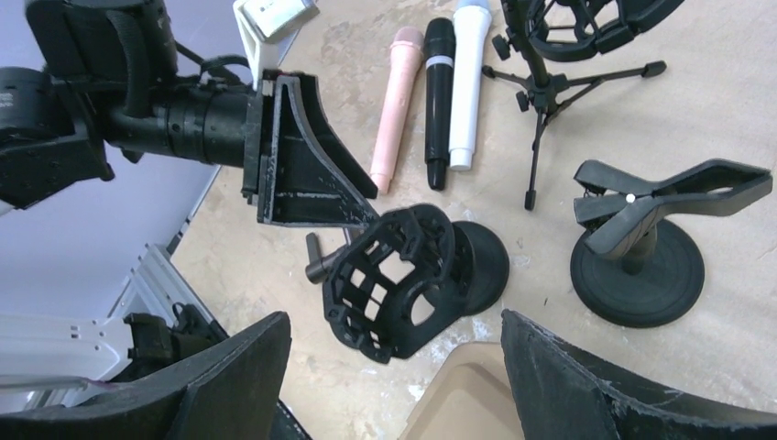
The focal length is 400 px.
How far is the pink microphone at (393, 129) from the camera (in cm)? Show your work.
Real size ≈ 22.4 cm
Endpoints: (383, 193), (410, 26)
Size in pixels = sqrt((410 - 383)^2 + (193 - 26)^2) = 169 px
Distance = focal length * real size / size in pixels = 400 * 22.4 / 169 = 53.0 cm
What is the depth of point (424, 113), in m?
0.52
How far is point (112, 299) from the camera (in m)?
0.83
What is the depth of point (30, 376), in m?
0.42
